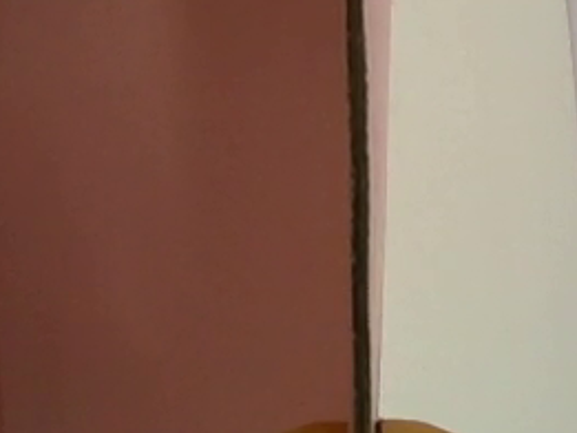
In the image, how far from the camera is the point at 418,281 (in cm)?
31.1

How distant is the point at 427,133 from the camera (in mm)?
316

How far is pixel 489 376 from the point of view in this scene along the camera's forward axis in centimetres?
36.7

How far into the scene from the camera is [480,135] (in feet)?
1.18

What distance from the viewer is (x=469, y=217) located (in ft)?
1.15

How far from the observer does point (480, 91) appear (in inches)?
14.15

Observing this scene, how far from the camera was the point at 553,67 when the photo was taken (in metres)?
0.44

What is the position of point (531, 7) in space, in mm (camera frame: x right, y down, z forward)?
(121, -104, 415)

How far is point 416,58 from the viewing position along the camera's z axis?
30.9 cm

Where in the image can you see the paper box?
(153, 56)
